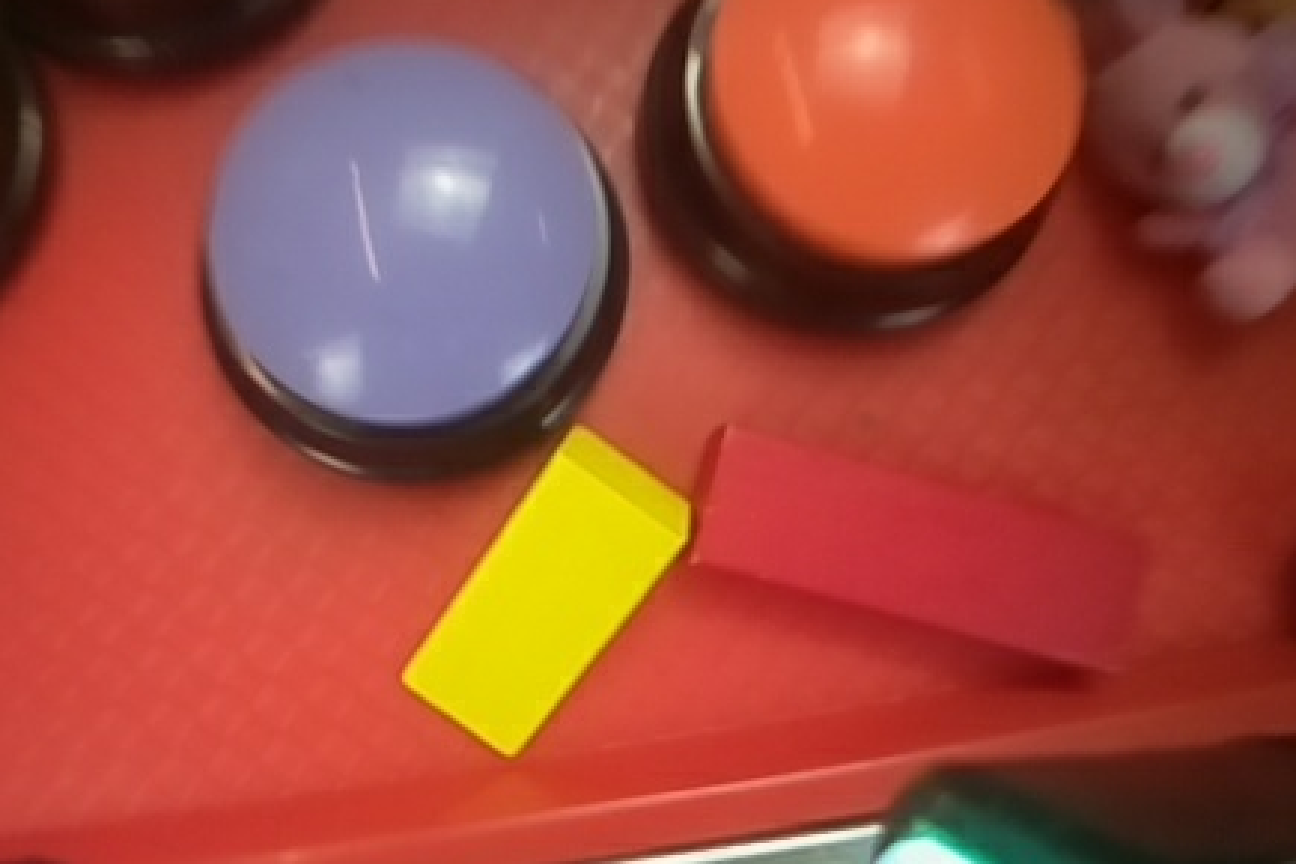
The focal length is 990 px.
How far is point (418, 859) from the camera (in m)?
0.192
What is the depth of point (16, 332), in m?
0.207
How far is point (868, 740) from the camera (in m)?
0.199
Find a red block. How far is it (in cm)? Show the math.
Pixel: (993, 570)
Endpoints: (700, 491), (1132, 607)
Span in pixels = √((1132 − 700)² + (607 − 491)²) = 447 px
Physical span ≈ 9.0 cm
Depth = focal length × physical span ÷ span in pixels = 990 × 9.0 ÷ 447 = 19.9 cm
